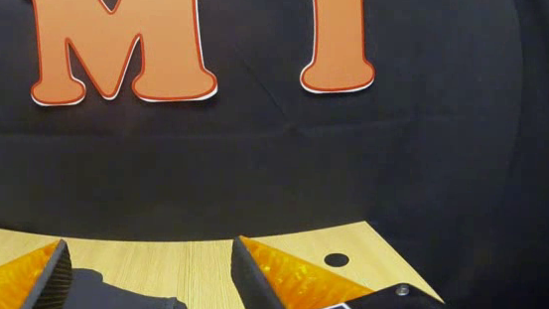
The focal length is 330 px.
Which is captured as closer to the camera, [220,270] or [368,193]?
[220,270]

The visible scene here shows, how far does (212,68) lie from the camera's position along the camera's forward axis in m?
0.470

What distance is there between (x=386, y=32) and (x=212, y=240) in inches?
22.39

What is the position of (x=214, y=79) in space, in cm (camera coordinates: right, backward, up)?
(-9.1, -48.1, 13.2)

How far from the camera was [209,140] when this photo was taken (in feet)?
1.744

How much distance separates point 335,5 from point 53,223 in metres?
0.723

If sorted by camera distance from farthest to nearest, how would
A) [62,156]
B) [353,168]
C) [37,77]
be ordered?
[353,168]
[62,156]
[37,77]

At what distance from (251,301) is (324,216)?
59.3cm

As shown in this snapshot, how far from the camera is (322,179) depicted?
2.106 ft

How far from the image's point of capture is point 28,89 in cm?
40.0

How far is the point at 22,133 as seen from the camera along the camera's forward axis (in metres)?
0.432

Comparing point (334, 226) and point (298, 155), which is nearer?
point (298, 155)

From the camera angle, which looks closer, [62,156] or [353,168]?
[62,156]

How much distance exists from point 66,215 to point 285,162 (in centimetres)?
45.3

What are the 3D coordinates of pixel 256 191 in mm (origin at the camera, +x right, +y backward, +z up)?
(-31, -611, -79)

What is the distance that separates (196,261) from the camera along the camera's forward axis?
0.578 meters

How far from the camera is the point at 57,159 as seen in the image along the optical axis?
0.474 meters

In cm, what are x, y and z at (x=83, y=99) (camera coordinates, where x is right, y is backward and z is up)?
(-30.2, -43.6, 9.7)

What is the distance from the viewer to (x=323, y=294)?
0.105 m

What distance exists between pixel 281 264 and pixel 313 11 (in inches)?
18.22

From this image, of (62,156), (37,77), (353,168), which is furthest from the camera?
(353,168)

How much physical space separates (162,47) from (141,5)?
0.263ft

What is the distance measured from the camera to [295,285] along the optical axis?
0.113 m
